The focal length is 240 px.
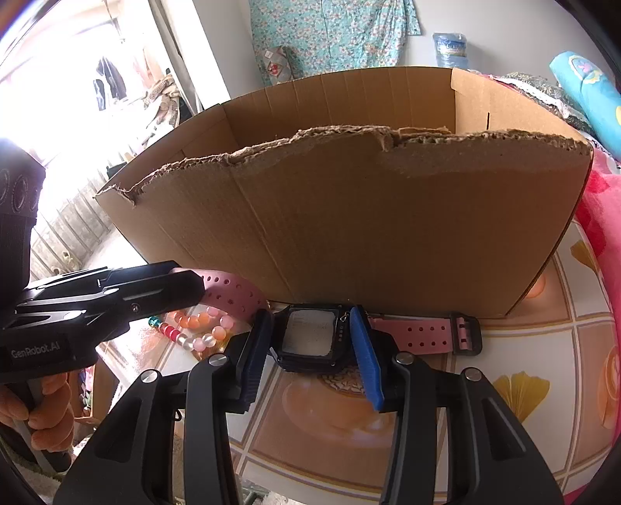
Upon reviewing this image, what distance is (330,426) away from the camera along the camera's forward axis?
0.332 feet

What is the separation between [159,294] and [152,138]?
196.4 cm

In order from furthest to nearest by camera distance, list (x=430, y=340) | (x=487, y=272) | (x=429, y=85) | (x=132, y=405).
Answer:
(x=429, y=85) → (x=430, y=340) → (x=487, y=272) → (x=132, y=405)

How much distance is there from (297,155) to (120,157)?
276.5 centimetres

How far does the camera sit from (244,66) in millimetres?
1398

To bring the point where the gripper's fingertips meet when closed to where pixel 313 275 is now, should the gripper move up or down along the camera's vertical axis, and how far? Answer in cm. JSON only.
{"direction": "up", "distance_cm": 2.7}

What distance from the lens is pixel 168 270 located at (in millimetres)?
126

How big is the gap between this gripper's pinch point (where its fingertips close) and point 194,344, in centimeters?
9.2

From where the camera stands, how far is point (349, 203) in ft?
0.263

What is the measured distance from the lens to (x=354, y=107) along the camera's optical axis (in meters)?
0.233

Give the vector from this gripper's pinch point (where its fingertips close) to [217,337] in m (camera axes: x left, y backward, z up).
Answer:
(0.065, -0.024, -0.020)

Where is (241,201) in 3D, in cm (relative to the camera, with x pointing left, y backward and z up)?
(2.7, -9.3, 2.3)

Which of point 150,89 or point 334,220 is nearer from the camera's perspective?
point 334,220

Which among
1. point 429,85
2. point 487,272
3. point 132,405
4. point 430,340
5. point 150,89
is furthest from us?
point 150,89

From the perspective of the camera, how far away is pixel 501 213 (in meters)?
0.061

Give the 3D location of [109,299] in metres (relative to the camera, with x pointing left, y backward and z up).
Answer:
(0.084, -0.074, -0.018)

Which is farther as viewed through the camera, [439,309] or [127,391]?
[439,309]

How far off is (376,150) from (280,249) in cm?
6.6

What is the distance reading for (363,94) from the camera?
0.718ft

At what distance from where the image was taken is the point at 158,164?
0.196 metres

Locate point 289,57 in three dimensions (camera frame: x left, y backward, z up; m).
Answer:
(0.151, -1.451, 1.634)

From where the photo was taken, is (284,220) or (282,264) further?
(282,264)

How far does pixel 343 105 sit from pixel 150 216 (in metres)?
0.235

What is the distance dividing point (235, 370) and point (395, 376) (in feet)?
0.189

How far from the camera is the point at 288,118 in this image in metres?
0.268

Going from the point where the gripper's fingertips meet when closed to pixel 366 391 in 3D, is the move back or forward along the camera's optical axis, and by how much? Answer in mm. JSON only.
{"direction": "back", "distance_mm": 50}

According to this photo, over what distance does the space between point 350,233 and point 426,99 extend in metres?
0.225
